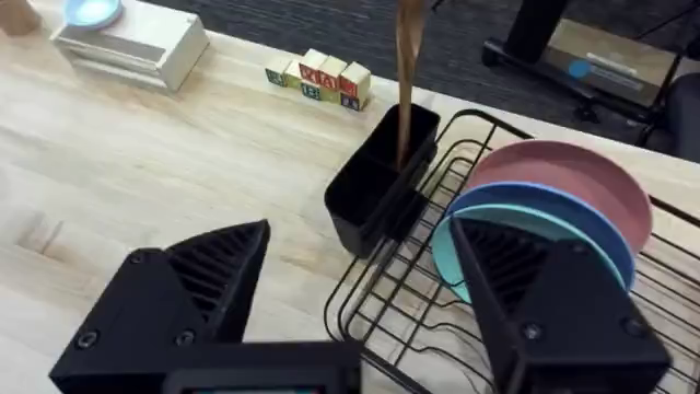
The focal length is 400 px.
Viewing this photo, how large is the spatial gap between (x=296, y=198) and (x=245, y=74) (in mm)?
234

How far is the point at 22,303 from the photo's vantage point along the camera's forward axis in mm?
460

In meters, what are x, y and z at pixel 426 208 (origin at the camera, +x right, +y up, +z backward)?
(0.092, -0.022, -0.516)

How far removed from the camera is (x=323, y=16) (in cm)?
202.2

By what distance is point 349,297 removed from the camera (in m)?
0.439

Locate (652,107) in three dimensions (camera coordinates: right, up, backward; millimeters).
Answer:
(921, 259, -1234)

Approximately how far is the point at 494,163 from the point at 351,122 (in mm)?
227

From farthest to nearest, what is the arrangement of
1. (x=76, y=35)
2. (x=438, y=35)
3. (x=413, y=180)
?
(x=438, y=35)
(x=76, y=35)
(x=413, y=180)

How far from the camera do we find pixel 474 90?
5.791 feet

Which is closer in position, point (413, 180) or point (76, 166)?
point (413, 180)

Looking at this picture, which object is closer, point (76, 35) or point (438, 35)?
point (76, 35)

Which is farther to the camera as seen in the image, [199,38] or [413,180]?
[199,38]

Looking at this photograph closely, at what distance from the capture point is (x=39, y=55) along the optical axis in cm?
63.9

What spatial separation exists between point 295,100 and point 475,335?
15.82 inches

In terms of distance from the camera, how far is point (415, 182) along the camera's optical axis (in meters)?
0.455

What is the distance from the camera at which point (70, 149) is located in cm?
55.8

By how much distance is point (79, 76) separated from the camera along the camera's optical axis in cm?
62.0

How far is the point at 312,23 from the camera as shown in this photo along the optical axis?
2.003 metres

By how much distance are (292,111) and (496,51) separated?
143.1cm

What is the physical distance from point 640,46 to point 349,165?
188.0cm

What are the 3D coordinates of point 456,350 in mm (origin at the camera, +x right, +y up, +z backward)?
(111, -175, -438)

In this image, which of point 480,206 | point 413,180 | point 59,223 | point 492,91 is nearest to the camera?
point 480,206

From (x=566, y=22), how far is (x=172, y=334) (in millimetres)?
2082
